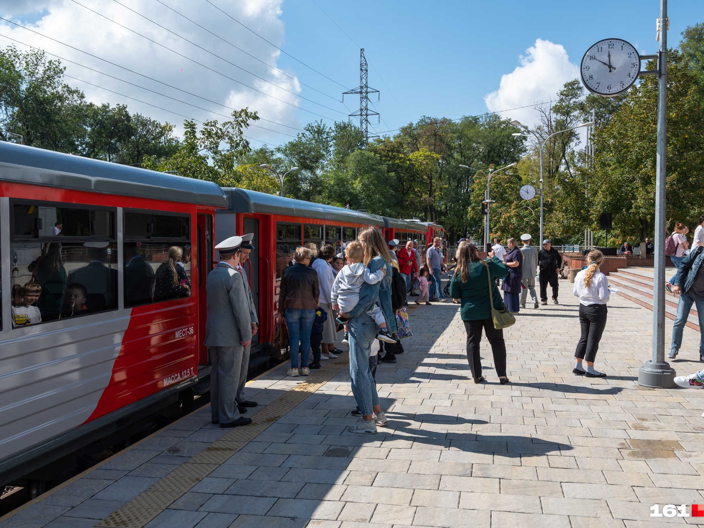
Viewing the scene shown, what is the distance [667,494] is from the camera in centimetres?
421

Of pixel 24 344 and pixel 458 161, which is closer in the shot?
pixel 24 344

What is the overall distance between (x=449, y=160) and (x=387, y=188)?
578 inches

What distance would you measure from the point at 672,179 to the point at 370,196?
82.3 feet

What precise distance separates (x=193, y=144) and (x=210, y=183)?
49.8ft

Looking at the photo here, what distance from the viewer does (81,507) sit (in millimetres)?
4083

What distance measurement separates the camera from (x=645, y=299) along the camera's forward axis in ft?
57.3

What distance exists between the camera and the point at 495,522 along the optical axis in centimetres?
380

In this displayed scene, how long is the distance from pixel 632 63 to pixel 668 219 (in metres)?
22.7

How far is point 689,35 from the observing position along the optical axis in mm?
40280

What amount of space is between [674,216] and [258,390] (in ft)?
81.9

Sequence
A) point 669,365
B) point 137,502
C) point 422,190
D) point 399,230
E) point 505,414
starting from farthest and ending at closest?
point 422,190, point 399,230, point 669,365, point 505,414, point 137,502

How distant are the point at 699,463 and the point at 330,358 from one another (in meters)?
5.66

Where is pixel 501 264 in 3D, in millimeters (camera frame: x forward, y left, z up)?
(7665, -1856, 0)

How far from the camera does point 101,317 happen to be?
5.15m

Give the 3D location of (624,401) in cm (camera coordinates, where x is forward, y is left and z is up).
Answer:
(675, -297, -150)

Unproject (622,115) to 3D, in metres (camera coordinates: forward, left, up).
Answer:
(28.63, -12.50, 6.87)

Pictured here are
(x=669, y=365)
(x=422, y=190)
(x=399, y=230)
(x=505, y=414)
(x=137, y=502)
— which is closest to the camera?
(x=137, y=502)

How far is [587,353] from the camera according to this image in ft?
26.1

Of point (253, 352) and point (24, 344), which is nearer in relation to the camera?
point (24, 344)

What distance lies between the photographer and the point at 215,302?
5.87 meters

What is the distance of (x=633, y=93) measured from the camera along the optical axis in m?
28.1
